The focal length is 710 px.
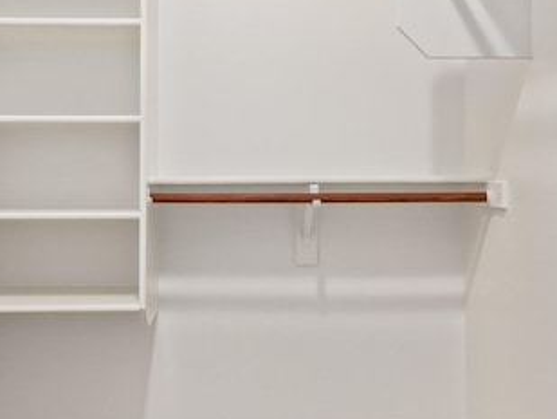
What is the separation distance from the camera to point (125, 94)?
7.99 feet

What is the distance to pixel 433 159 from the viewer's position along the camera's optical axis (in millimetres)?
2509

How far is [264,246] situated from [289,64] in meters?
0.64

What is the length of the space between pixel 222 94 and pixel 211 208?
0.40 meters

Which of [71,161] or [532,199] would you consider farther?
[71,161]

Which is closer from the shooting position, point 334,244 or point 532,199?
point 532,199

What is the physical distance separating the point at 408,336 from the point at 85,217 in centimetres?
119

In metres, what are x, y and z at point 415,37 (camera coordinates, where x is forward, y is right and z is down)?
(1.95, 0.38, -0.47)

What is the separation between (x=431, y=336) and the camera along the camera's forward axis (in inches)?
101

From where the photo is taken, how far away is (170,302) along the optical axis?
2495 millimetres

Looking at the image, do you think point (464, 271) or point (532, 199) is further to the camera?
point (464, 271)

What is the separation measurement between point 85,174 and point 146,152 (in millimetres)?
387

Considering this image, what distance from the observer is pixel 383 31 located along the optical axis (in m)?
2.48

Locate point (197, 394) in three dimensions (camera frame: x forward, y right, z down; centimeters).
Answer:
(252, -28, 64)

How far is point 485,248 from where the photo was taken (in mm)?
2321

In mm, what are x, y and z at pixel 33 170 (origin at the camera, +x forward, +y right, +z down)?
(2432, -843, -134)

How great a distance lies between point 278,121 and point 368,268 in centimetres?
60

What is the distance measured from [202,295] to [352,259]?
537 mm

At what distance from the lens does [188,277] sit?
8.18ft

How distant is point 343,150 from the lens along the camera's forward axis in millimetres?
2491

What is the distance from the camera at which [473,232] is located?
244 cm
